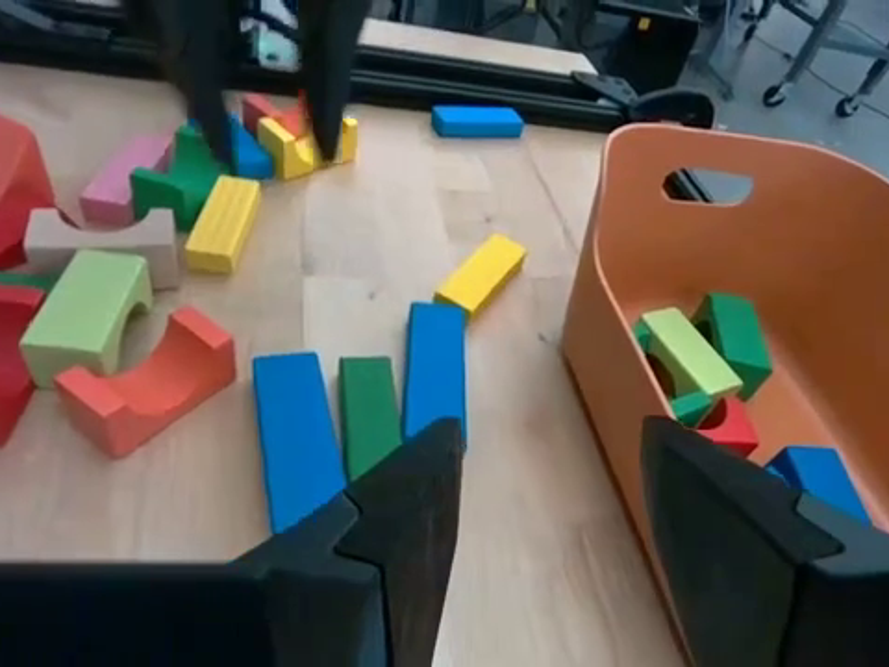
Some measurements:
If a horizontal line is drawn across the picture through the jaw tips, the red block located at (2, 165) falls above it.
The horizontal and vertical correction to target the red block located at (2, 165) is 257 millimetres to the left and 31 millimetres up.
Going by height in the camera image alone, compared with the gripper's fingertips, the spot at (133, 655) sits lower.
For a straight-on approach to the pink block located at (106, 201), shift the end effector 217 millimetres to the left and 12 millimetres up.
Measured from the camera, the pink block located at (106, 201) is 315 millimetres away.
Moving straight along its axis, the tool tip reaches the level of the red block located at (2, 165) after 212 millimetres.
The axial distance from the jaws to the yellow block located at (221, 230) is 222 millimetres.
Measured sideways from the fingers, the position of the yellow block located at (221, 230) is 157 millimetres to the left.
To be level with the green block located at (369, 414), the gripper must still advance 140 millimetres.
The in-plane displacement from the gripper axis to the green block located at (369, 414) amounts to 66 millimetres to the left and 69 millimetres down.
